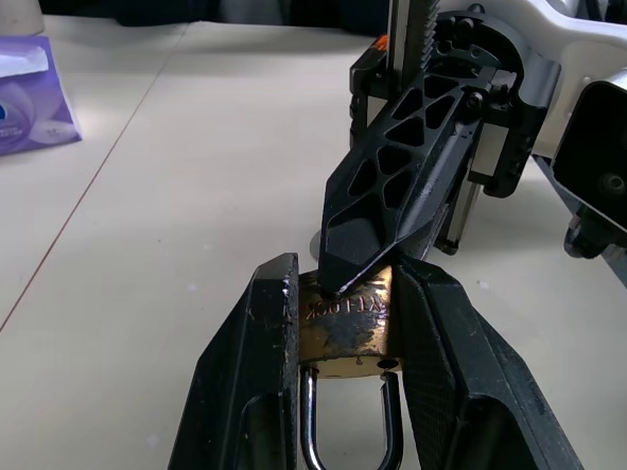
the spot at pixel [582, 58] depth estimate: 5.1 inches.
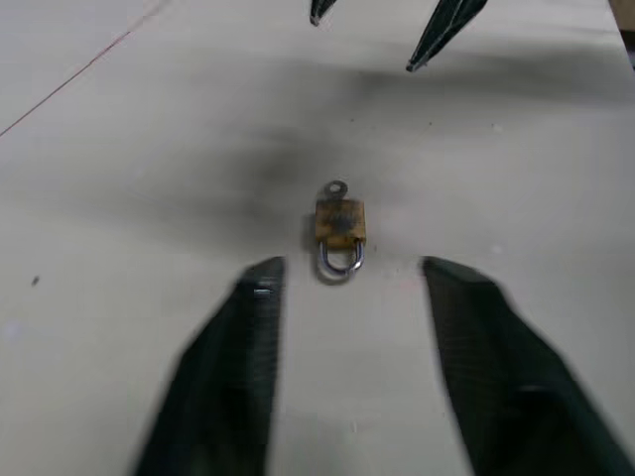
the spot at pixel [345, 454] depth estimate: 3.7 inches.
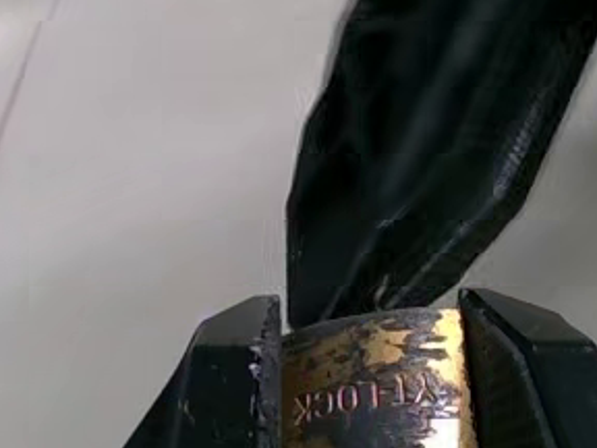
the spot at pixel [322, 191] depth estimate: 4.4 inches.
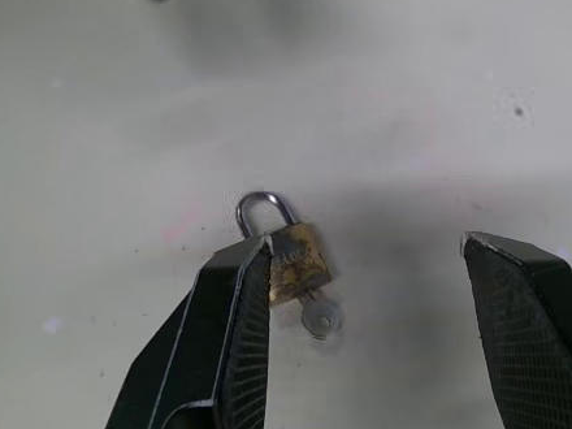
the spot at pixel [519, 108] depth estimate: 9.3 inches.
